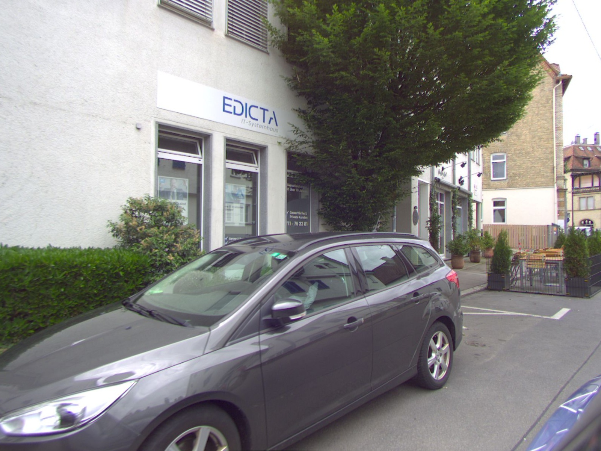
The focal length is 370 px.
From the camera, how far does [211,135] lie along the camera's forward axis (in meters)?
6.82

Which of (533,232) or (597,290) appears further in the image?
(533,232)

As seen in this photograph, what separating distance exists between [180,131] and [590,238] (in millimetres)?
10771

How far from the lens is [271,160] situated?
791 cm

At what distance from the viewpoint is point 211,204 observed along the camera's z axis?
22.2 feet

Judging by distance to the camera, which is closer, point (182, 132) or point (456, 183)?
point (182, 132)

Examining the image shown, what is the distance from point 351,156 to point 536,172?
25.7m

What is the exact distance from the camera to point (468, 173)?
18.4 m

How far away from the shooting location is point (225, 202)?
698 cm

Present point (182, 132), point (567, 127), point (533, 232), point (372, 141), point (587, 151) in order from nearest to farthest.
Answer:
1. point (182, 132)
2. point (372, 141)
3. point (533, 232)
4. point (567, 127)
5. point (587, 151)

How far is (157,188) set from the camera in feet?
19.9

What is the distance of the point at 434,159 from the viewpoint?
30.7 ft

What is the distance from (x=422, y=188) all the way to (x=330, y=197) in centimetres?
649

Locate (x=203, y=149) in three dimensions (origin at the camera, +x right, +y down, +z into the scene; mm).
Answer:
(-1851, -1396, 6956)

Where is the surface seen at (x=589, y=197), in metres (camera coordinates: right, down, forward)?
(45.30, -4.34, 62.45)

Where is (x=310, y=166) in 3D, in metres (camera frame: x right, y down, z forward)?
(0.19, -1.24, 8.23)

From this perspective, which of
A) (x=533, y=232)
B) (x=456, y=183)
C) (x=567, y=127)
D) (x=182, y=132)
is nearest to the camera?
(x=182, y=132)

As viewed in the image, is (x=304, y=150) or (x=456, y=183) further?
(x=456, y=183)

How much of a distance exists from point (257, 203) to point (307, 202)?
1.48 m

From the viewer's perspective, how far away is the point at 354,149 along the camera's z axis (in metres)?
8.00

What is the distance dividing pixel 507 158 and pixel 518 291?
76.5 feet

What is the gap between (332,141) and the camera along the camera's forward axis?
865 cm

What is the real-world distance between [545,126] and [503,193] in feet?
17.2
